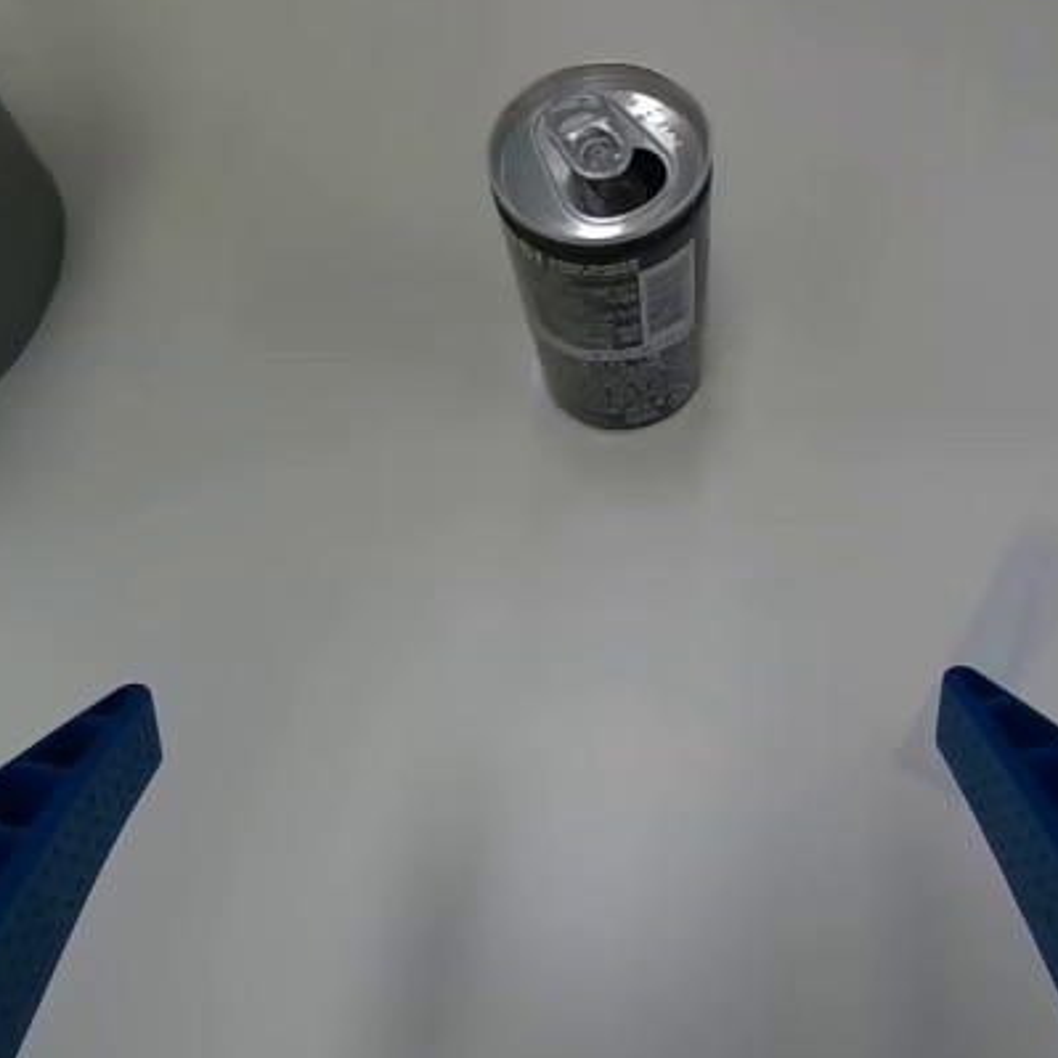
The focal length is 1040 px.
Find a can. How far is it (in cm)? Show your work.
Location: (603, 205)
Opposite edges: (513, 254), (706, 238)
Apparent span = √((706 - 513)² + (254 - 238)²) = 194 px
Physical span ≈ 4.7 cm
Distance = focal length · physical span / apparent span = 1040 · 4.7 / 194 = 25.2 cm
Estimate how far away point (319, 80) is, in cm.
40.2
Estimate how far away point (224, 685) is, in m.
0.306
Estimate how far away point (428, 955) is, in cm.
27.0
